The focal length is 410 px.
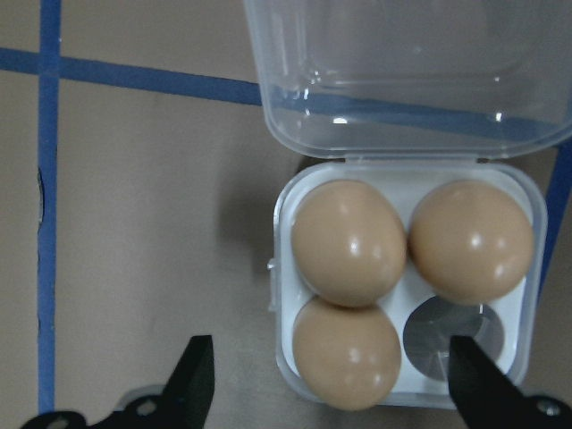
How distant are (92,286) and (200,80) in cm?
12.1

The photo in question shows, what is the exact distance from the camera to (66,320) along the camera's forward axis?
22.4 cm

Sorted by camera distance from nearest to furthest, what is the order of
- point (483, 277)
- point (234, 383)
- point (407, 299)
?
point (483, 277)
point (407, 299)
point (234, 383)

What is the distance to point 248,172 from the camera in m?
0.199

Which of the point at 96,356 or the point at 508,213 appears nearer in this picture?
the point at 508,213

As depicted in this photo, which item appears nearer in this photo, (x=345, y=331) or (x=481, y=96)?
(x=345, y=331)

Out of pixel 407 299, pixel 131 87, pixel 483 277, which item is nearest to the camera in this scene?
pixel 483 277

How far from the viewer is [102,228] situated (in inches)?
8.32

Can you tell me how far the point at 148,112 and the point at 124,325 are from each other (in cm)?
11.3

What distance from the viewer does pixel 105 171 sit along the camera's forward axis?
8.08 inches

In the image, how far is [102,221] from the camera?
0.691 ft

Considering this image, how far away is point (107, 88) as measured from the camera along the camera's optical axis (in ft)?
0.647

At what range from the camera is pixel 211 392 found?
0.139 metres

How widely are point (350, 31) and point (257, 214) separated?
0.305 feet

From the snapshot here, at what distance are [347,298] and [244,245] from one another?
0.242ft

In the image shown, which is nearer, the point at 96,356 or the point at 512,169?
the point at 512,169

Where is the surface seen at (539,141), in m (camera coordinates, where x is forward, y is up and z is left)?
(0.183, 0.033, -0.111)

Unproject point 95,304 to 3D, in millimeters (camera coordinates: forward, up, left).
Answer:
(220, -48, 104)

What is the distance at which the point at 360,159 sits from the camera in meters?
0.187

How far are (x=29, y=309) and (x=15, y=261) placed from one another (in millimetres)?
28

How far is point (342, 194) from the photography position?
6.01 inches

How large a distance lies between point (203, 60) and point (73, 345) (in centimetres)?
16.7

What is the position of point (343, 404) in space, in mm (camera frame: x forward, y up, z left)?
(151, -69, -20)
